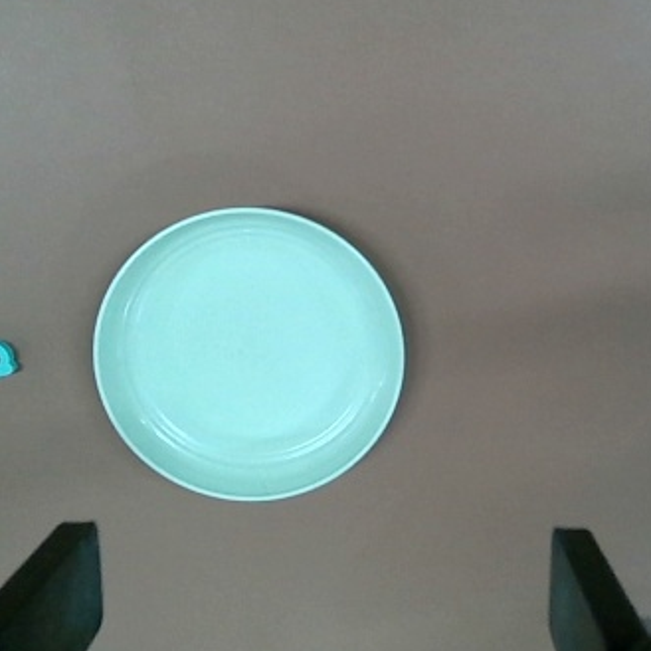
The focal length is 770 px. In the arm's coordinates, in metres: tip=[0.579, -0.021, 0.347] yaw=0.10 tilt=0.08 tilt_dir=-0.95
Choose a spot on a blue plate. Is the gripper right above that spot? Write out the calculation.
Blue plate: pixel (248, 347)
Where the gripper would land: (338, 260)
Gap right in the image ≈ -0.061 m
Gap up in the image ≈ -0.060 m
Image right, in the arm's axes = (cos(yaw), sin(yaw)) = (cos(0.10), sin(0.10)) = (0.995, 0.100)
Image up, in the arm's axes = (-sin(yaw), cos(yaw)) = (-0.100, 0.995)
Move = gap right × image right + gap up × image up = -0.061 × (0.995, 0.100) + (-0.060) × (-0.100, 0.995) = (-0.055, -0.066) m
Target = tip + move = (0.579, -0.021) + (-0.055, -0.066) = (0.524, -0.087) m
Length of the move = √((-0.055)² + (-0.066)²) = 0.086 m
Lined up (within 0.02 m)? 0.086 ≥ 0.02, so no
